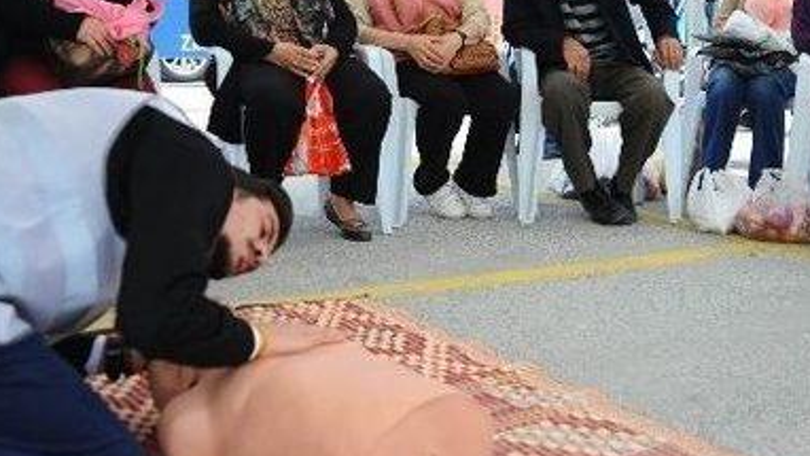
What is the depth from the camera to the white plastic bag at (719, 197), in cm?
440.2
